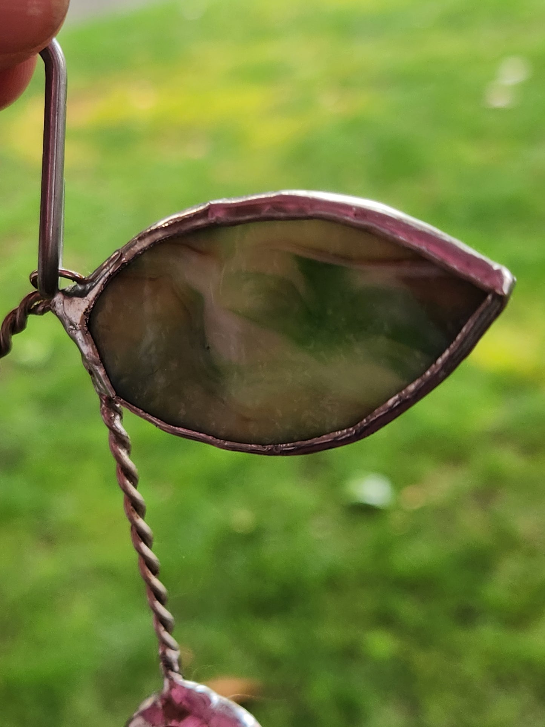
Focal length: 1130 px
Input: In the real world, how long is the twisted copper wire @ [142, 534]? No need to be exact. Don't use digits.
Output: three centimetres
Input: Next: overall length of the metal wire bail @ [53, 171]. No need to be exact. Don't use digits.
Output: three centimetres
Input: How far back from the lens is the metal wire bail @ [53, 171]? No need to be exact. Don't use digits.
Output: thirteen centimetres
